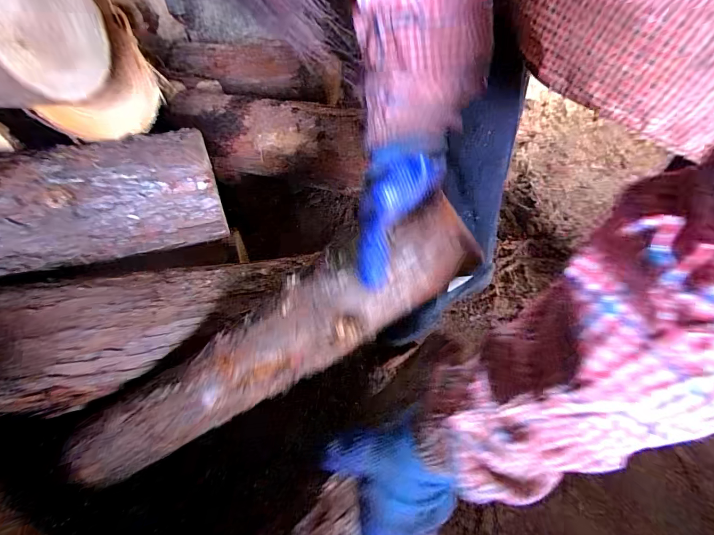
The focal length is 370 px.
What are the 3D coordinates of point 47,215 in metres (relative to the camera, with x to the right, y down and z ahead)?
(-0.365, -0.062, 0.436)

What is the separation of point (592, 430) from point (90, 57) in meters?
0.51

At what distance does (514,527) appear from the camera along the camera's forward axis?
0.41 meters

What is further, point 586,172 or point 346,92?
point 346,92

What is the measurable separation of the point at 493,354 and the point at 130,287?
408mm

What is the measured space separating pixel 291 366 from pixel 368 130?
0.702 ft

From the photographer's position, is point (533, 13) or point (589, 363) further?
point (533, 13)

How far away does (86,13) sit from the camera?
13.87 inches

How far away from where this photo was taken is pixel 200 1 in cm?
115.5

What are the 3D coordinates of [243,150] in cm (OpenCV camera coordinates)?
(-24.4, -25.1, 79.3)

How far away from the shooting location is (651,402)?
0.15 meters

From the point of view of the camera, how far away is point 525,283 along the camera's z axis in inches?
24.89

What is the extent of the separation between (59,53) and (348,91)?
3.016ft

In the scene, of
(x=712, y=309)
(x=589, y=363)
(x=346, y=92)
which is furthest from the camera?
(x=346, y=92)

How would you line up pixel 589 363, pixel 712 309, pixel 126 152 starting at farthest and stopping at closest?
1. pixel 126 152
2. pixel 589 363
3. pixel 712 309

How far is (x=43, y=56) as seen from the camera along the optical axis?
0.31 metres

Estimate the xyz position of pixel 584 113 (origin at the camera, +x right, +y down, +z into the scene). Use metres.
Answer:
(0.629, -0.426, 1.020)

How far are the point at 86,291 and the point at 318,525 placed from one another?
0.36m

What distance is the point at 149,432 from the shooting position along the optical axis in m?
0.38

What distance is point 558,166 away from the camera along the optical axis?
873mm

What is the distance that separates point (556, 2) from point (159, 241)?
50.2 centimetres

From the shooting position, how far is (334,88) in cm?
112.1

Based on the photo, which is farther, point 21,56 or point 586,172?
point 586,172
